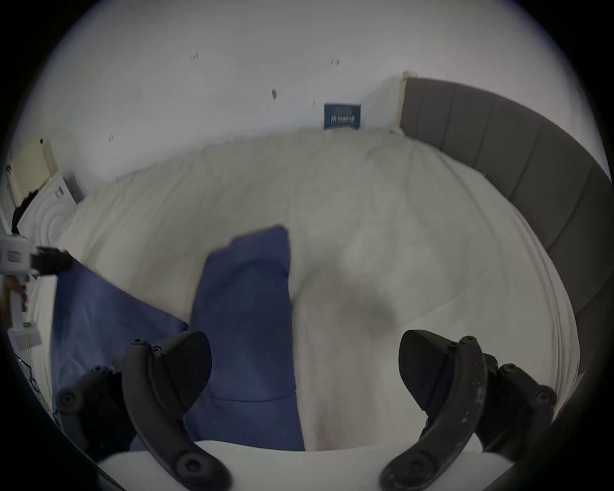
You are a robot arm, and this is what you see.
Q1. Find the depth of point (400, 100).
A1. roughly 0.597m

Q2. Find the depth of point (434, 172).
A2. roughly 0.348m

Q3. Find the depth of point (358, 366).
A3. roughly 0.134m

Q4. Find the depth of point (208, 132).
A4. roughly 0.676m

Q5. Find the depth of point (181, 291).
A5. roughly 0.184m

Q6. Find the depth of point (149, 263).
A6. roughly 0.210m

